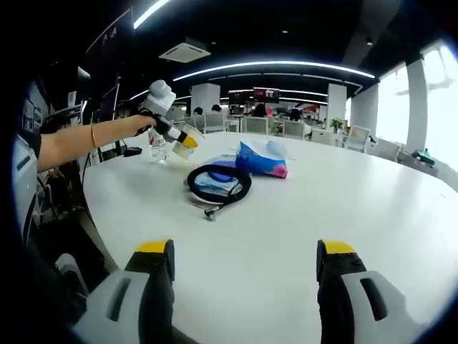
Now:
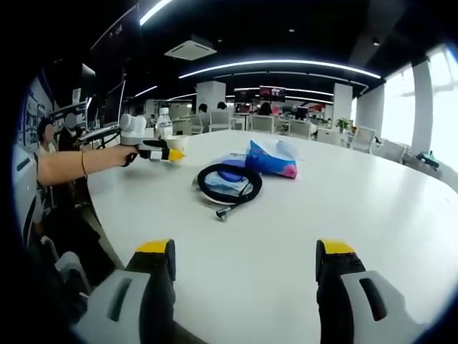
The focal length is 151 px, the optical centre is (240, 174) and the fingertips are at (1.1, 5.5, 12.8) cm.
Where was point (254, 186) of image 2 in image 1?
[243, 186]
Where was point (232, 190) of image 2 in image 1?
[221, 190]
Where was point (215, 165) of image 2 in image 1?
[205, 166]
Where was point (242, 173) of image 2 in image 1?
[232, 173]
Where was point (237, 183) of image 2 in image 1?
[226, 183]
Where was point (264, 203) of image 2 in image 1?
[254, 202]
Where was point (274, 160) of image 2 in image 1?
[264, 160]
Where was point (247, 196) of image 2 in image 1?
[235, 196]
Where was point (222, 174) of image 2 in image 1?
[213, 175]
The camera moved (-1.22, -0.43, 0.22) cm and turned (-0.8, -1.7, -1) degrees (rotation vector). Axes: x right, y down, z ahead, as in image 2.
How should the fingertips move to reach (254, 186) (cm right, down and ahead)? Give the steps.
Same point in image 1: (243, 186)
Lens distortion: small
With the camera's turn undone = (243, 186) rotated by (0.8, 1.7, 1) degrees = (247, 184)
Parallax in x = 247 - 254 = -7 px, too small to triangulate
Depth ≈ 30.6 cm
Right of the camera = (x - centre x) * depth / focal length = (254 - 240) * 30.6 / 151 = 2.8 cm
Down from the camera = (y - centre y) * depth / focal length = (186 - 174) * 30.6 / 151 = 2.4 cm
From the fingertips = (right, down, depth) - fingertips = (2.8, 2.4, 30.6) - (1.1, 5.5, 12.8) = (1.7, -3.1, 17.8) cm
Between the fingers? no
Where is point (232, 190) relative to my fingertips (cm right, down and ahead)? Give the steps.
Same point in image 1: (221, 190)
Lens distortion: small
With the camera's turn undone = (221, 190) rotated by (0.8, 1.7, 1) degrees = (225, 188)
Parallax in x = 225 - 232 = -7 px, too small to triangulate
Depth ≈ 28.8 cm
Right of the camera = (x - centre x) * depth / focal length = (232 - 240) * 28.8 / 151 = -1.5 cm
Down from the camera = (y - centre y) * depth / focal length = (190 - 174) * 28.8 / 151 = 3.1 cm
From the fingertips = (right, down, depth) - fingertips = (-1.5, 3.1, 28.8) - (1.1, 5.5, 12.8) = (-2.6, -2.4, 16.0) cm
Between the fingers? no
